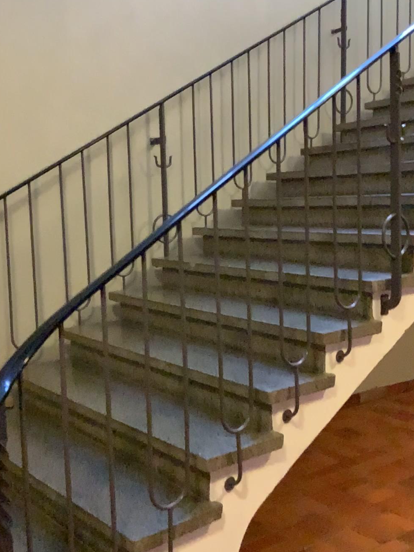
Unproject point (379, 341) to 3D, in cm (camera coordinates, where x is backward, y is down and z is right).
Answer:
(-277, 27, 70)

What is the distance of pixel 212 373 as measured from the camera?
9.29 feet

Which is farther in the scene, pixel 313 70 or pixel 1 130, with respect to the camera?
pixel 313 70

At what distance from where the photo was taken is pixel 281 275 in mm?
2994

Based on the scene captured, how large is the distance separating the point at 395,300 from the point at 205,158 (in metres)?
1.93

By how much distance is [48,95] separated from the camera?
12.0 feet

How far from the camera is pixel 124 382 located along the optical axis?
2979mm

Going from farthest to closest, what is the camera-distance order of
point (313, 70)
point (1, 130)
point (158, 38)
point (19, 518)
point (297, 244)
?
point (313, 70), point (158, 38), point (1, 130), point (297, 244), point (19, 518)

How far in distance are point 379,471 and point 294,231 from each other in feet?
5.59

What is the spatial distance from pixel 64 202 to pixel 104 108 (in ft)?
2.01

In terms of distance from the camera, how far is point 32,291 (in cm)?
369

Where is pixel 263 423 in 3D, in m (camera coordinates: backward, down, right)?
(-2.43, 0.53, 0.20)

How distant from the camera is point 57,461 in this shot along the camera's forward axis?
8.24ft

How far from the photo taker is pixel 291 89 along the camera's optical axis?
15.4 ft

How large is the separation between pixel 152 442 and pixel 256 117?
2.77 metres

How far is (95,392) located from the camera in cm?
299

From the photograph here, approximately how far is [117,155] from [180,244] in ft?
2.12

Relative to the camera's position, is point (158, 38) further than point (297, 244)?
Yes

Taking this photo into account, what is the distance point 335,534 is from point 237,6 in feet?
10.7

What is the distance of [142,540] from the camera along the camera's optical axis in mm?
2050

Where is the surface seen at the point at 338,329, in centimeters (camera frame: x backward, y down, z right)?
(-261, 20, 51)

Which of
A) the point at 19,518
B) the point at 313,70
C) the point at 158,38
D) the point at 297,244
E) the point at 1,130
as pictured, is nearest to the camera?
the point at 19,518
